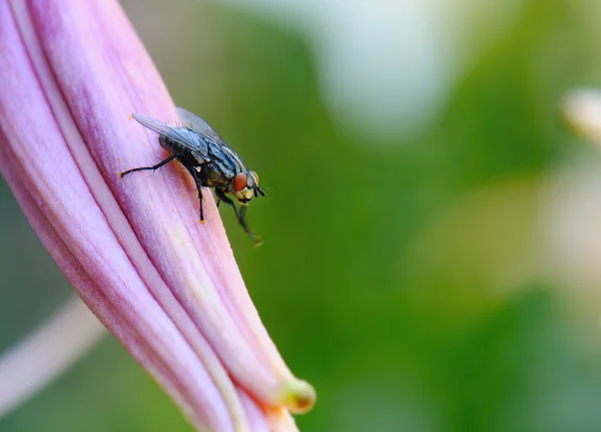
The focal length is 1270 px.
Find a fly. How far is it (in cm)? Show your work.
Position in the image: (205, 162)
Edges: (132, 114), (260, 240)
Size in the image = sqrt((260 - 132)^2 + (240 - 114)^2) = 180 px
Real size ≈ 1.4 cm
Depth = focal length * real size / size in the image = 1270 * 1.4 / 180 = 9.9 cm
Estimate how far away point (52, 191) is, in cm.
8.5
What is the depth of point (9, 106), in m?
0.087
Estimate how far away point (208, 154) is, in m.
0.100
